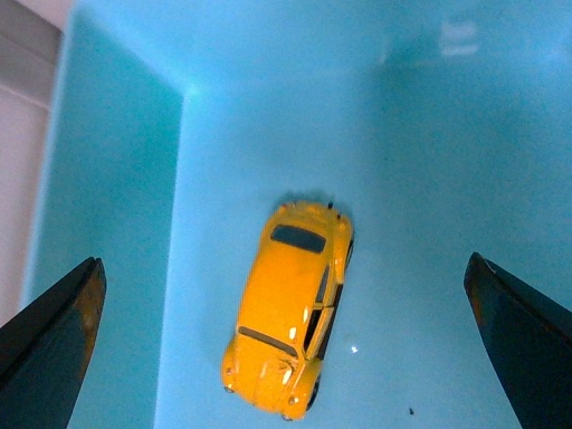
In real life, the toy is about 10.2 cm long.
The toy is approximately 4.5 cm in width.
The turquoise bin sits 25.2 cm from the camera.
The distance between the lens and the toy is 20.7 cm.
